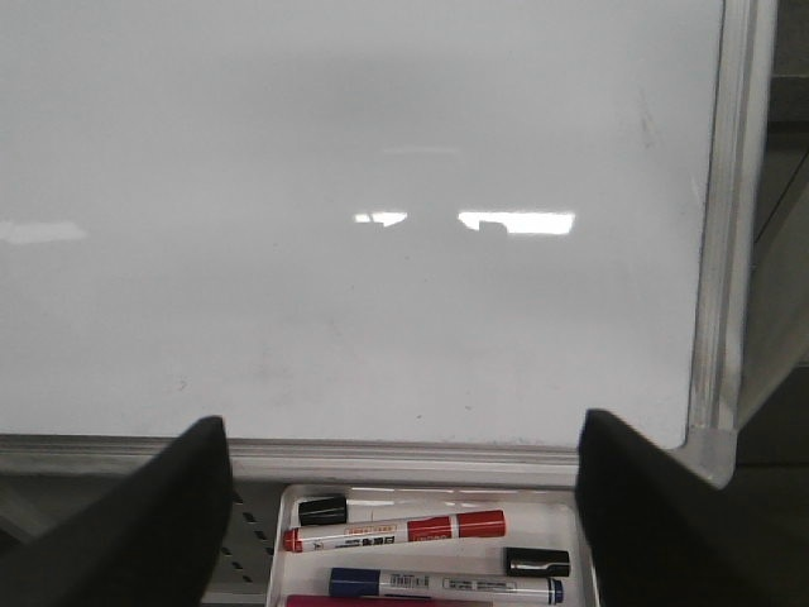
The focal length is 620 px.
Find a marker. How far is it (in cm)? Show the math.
Pixel: (487, 524)
Endpoints: (283, 540), (505, 522)
Span in the image = sqrt((505 - 283)^2 + (540 - 522)^2) = 223 px
Actual span: about 10.0 cm
Distance = focal length * actual span / span in the image = 620 * 10.0 / 223 = 27.8 cm
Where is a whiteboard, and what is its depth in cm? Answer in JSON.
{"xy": [341, 220], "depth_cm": 26.1}
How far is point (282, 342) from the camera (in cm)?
27.3
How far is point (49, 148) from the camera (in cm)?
25.8
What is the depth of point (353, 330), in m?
0.271
